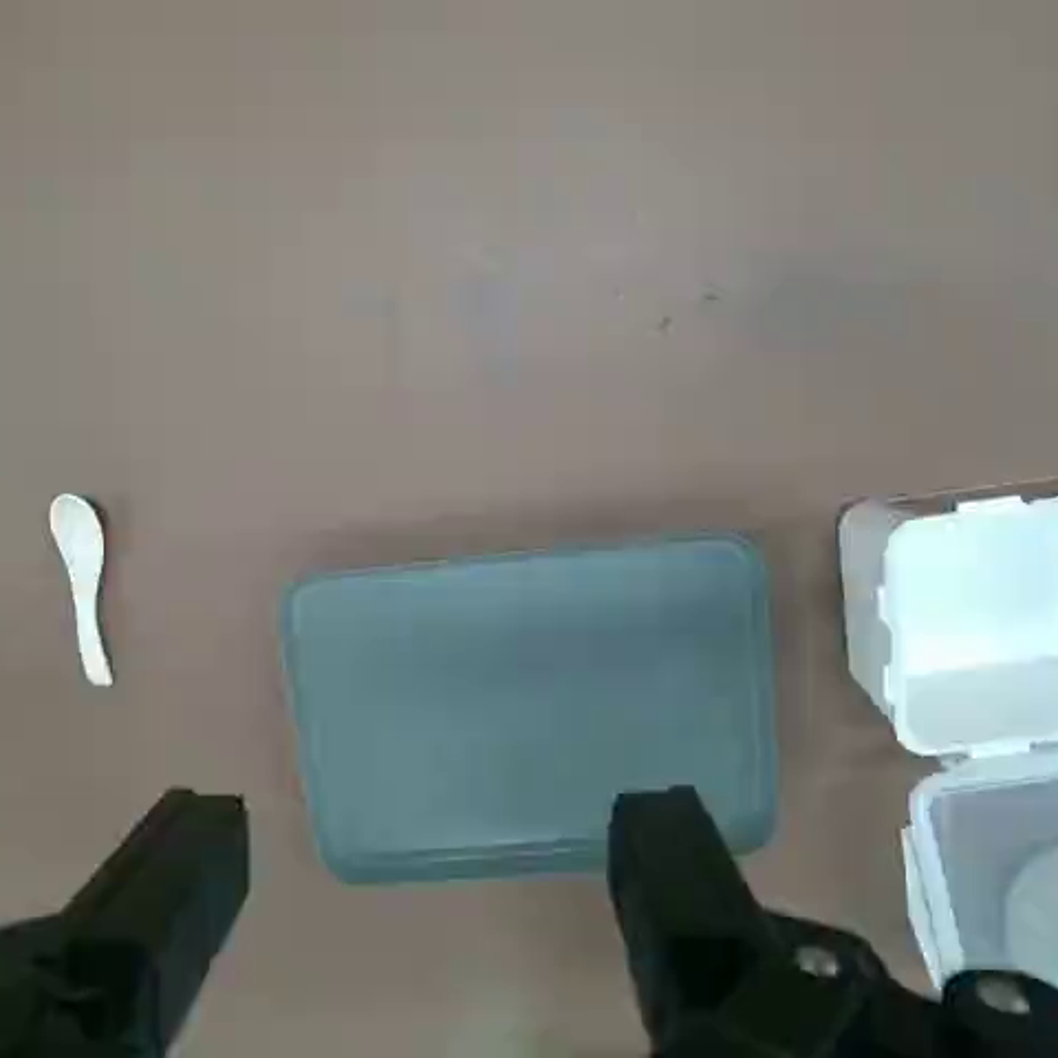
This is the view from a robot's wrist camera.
**Question:** What's the biggest dimension of the dark grey tray?
A: 17.5 cm
B: 8.7 cm
C: 35.5 cm
**Answer:** C: 35.5 cm

**Question:** How wide should I open the fingers to get around the dark grey tray?
A: 51.3 cm
B: 25.0 cm
C: 105.3 cm
D: 12.2 cm
**Answer:** B: 25.0 cm

